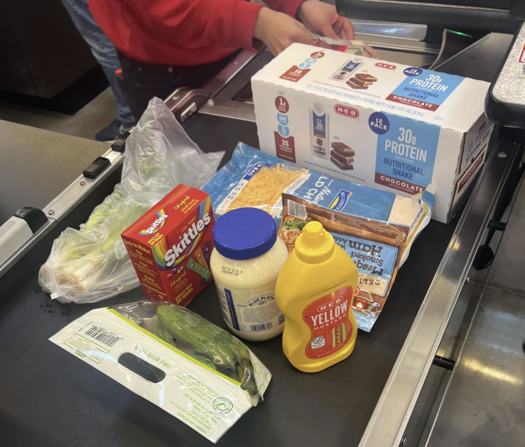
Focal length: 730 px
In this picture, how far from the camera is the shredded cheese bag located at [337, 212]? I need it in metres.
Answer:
I'd estimate 1.025 m.
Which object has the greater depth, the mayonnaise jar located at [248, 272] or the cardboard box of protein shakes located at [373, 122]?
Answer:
The cardboard box of protein shakes is the more distant one.
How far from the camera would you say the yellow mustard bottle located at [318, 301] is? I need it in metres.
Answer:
The yellow mustard bottle located at [318, 301] sits about 0.860 m away.
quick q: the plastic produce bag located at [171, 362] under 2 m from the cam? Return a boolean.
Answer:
True
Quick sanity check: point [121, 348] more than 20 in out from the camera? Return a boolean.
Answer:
True
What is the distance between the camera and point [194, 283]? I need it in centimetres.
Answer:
101.9 cm from the camera.
